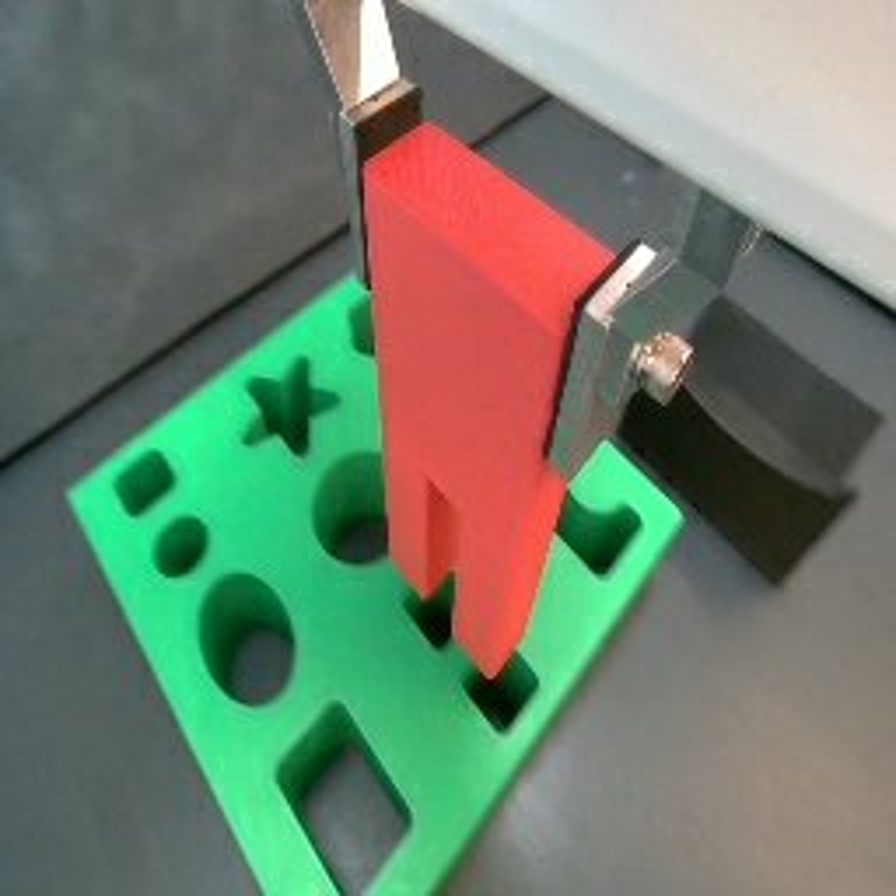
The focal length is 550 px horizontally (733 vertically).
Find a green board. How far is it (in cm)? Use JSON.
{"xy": [250, 512], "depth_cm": 28.4}
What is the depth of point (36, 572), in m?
0.321
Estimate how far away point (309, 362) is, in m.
0.333
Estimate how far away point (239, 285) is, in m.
0.421
